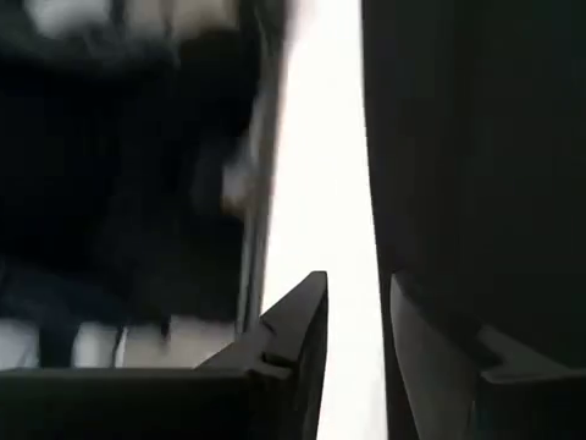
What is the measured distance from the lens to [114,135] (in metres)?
0.72

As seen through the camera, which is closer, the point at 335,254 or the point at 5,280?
the point at 335,254

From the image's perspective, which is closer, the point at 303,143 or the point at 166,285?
the point at 303,143

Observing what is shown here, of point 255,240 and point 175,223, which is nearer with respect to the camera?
point 255,240

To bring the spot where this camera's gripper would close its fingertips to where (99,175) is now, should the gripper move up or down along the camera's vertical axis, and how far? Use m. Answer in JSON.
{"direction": "up", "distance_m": 0.095}

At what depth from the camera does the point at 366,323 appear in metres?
0.22

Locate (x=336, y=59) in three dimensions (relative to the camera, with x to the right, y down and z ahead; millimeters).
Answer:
(30, -112, 274)

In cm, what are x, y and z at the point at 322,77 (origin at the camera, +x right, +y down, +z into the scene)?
(2.1, -10.0, 27.8)

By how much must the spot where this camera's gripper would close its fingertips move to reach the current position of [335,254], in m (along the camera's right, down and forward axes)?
(0.009, 0.002, 0.134)

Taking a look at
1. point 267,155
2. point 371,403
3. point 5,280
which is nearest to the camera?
point 371,403

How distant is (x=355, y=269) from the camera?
0.23 m

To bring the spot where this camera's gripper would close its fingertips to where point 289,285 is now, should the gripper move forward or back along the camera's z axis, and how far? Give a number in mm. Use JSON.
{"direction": "forward", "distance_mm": 151}

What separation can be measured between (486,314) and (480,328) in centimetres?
11.5

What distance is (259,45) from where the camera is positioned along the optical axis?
32.7 centimetres

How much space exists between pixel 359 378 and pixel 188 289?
0.49 m

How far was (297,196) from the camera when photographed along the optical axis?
10.63 inches

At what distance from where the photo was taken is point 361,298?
22.6 cm

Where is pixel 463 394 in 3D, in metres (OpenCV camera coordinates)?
(0.028, 0.029, 0.063)

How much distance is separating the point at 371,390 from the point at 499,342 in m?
0.17

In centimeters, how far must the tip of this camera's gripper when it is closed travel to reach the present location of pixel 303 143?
18.3

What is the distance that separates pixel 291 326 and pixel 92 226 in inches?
27.45

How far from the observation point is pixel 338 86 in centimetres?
26.7

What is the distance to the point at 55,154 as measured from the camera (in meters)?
0.64

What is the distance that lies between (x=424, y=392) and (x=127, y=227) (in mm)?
687

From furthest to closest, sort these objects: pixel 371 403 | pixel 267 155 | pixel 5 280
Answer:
pixel 5 280
pixel 267 155
pixel 371 403

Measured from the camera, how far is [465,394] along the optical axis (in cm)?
6.2

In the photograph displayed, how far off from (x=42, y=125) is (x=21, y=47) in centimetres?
11.4
